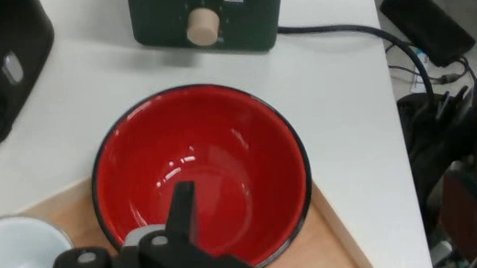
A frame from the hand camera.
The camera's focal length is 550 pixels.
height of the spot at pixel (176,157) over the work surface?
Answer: 1.7 centimetres
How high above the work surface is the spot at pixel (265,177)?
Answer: 3.1 centimetres
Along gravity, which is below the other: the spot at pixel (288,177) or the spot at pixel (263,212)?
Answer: The spot at pixel (263,212)
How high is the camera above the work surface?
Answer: 42.6 centimetres
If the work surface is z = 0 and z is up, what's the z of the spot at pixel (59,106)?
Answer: 0.0 centimetres
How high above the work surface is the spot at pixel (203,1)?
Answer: 7.3 centimetres
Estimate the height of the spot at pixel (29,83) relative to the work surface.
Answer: 1.5 centimetres
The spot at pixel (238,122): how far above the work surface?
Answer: 4.7 centimetres
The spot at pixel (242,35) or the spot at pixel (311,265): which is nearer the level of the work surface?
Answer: The spot at pixel (311,265)
